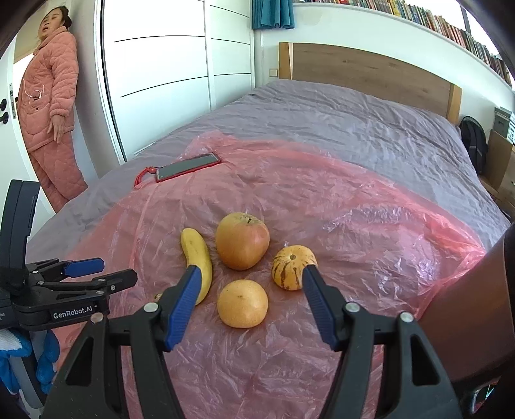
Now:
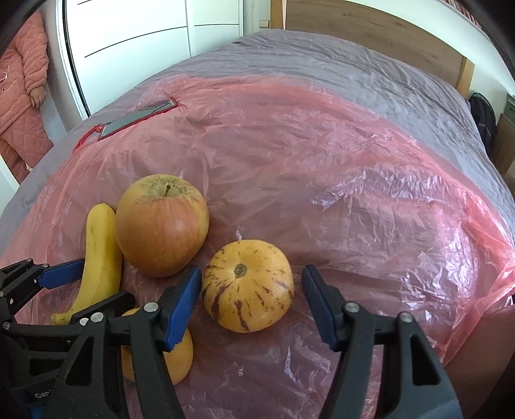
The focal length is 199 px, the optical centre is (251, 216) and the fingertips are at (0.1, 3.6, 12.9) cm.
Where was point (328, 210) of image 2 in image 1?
[331, 232]
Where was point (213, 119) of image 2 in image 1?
[258, 177]
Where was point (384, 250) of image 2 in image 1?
[363, 250]
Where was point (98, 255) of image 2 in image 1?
[201, 256]
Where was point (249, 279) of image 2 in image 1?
[298, 259]
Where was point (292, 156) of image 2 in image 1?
[310, 204]
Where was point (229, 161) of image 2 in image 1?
[274, 207]
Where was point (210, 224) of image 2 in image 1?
[269, 241]
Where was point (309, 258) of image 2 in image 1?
[322, 256]
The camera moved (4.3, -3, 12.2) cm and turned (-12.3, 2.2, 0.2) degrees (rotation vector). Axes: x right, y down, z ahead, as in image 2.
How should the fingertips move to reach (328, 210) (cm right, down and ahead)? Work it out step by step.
In image 1: (331, 232)
Lens distortion: small
With the camera's turn undone = (331, 232) rotated by (12.3, -2.2, -0.2) degrees = (323, 189)
Parallax in y = 189 - 210 = -21 px
Pixels from centre = 189 - 216 = -27 px
Depth = (focal length * move down - pixels from centre * move ahead) / parallax = (199 * (-3) - (-27) * 12.2) / (-21) = (-597 - (-329.4)) / (-21) = -267.6 / (-21) = 12.7 cm
Right of the camera ≈ 5.2 cm
Down from the camera ≈ -0.4 cm
Offset = (right, down, depth) - fingertips = (5.2, -0.4, 12.7) - (0.1, 3.6, 12.9) = (5.1, -4.0, -0.2) cm
Would the fingertips close on that exact spot? no
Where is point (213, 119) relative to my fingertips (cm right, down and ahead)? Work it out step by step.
In image 1: (258, 177)
Lens distortion: too large to triangulate
Depth ≈ 21.2 cm
Right of the camera ≈ -4.4 cm
Down from the camera ≈ -11.5 cm
Offset = (right, down, depth) - fingertips = (-4.4, -11.5, 21.2) - (0.1, 3.6, 12.9) = (-4.5, -15.1, 8.3) cm
Would the fingertips close on that exact spot? no
